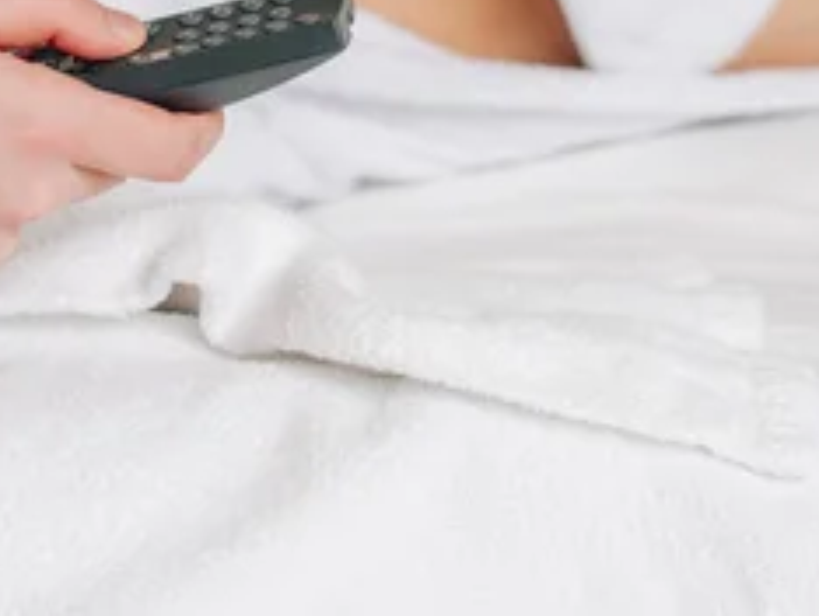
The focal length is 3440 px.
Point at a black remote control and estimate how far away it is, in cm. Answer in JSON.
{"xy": [225, 50], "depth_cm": 116.7}
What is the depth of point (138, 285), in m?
1.25
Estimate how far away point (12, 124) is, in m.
1.17
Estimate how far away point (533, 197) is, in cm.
148.7
